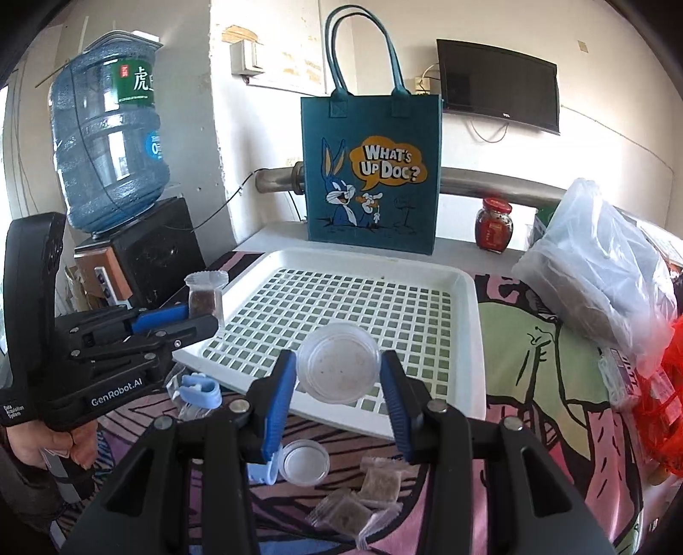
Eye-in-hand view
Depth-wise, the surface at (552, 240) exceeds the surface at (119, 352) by 0.217 m.
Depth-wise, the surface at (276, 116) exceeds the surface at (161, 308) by 0.432 m.
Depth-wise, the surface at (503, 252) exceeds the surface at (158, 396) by 0.243 m.
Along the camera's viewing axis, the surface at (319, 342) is 0.125 m out.
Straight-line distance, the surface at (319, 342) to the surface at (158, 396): 0.239 m.
